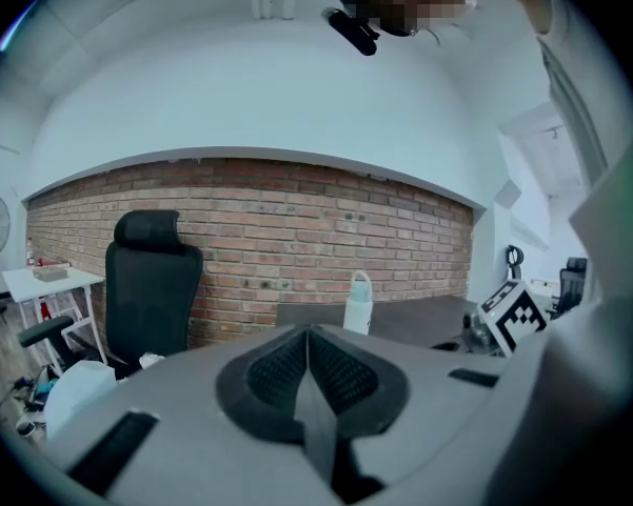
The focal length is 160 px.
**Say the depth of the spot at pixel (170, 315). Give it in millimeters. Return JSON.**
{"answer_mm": 443}

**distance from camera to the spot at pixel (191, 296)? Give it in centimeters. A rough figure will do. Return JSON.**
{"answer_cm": 49}

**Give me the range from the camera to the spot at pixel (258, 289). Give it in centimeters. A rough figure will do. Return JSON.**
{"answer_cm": 70}

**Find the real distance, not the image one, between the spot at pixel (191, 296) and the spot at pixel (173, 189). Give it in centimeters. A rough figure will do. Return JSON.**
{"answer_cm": 54}

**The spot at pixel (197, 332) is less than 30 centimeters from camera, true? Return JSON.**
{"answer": false}

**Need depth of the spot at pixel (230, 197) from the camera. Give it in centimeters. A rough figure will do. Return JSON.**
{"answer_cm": 65}

